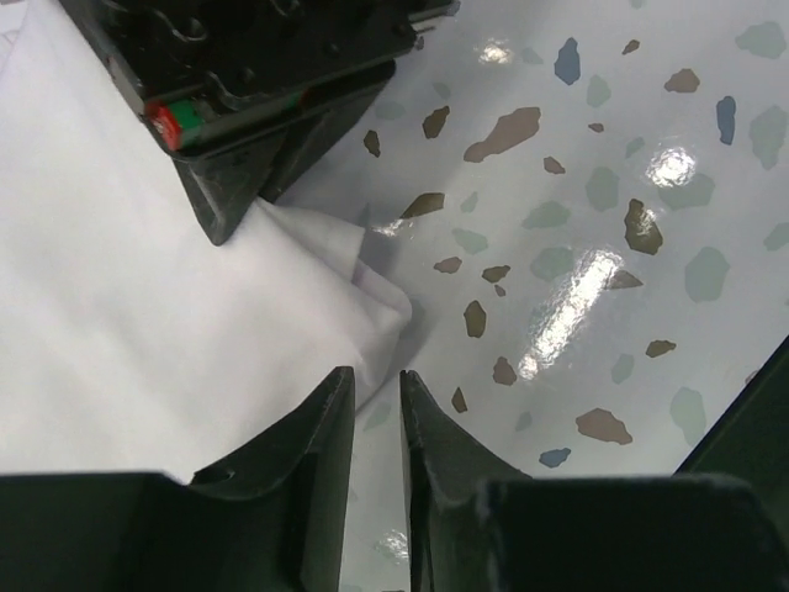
Does the white cloth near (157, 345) appear on the left or right relative to the tool tip?
The lateral correction needed for the white cloth is to the left.
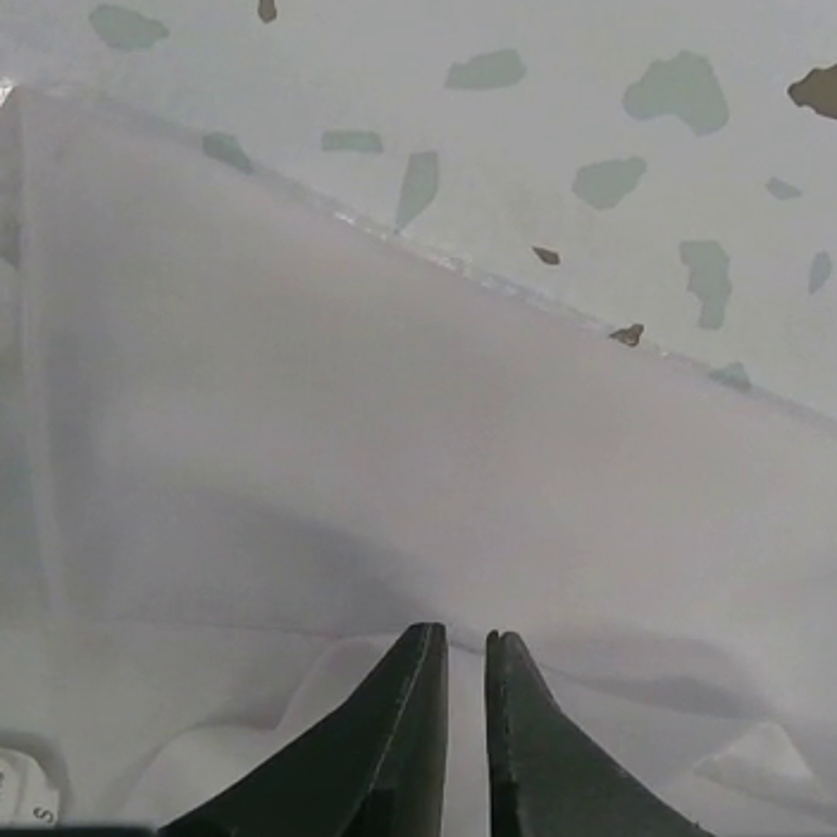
Does the white cloth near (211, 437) appear on the left or right relative to the tool tip?
The lateral correction needed for the white cloth is to the left.
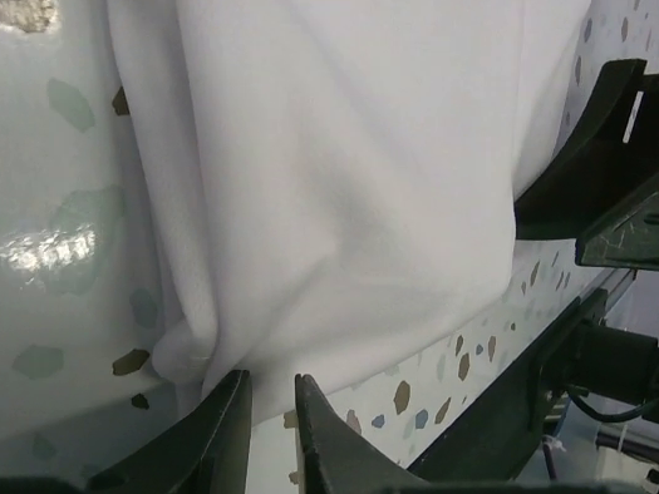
Does the white cloth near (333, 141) appear on the left or right relative to the tool tip?
The lateral correction needed for the white cloth is to the right.
